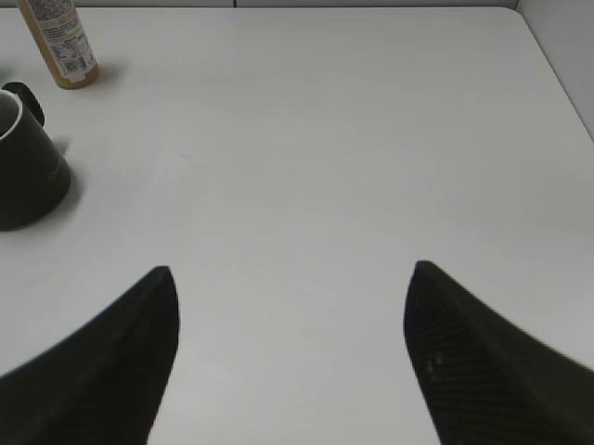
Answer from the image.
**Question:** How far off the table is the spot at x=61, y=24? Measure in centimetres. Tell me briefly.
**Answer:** Its height is 7.3 centimeters.

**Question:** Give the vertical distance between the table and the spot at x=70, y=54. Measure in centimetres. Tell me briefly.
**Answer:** Its height is 4.0 centimeters.

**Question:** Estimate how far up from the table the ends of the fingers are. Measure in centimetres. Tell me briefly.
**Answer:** I'd estimate 21.1 centimeters.

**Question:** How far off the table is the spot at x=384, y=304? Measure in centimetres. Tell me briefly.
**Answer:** Its height is 0.0 centimeters.

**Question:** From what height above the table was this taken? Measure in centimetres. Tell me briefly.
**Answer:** It's 32.1 centimeters up.

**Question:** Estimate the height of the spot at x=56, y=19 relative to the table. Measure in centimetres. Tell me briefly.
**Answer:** Its height is 7.9 centimeters.

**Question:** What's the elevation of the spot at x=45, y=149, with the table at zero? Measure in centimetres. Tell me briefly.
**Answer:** Its height is 5.1 centimeters.

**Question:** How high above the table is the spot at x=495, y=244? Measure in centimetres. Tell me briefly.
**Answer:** Its height is 0.0 centimeters.

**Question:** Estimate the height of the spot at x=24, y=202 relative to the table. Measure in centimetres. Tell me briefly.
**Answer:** Its height is 3.0 centimeters.

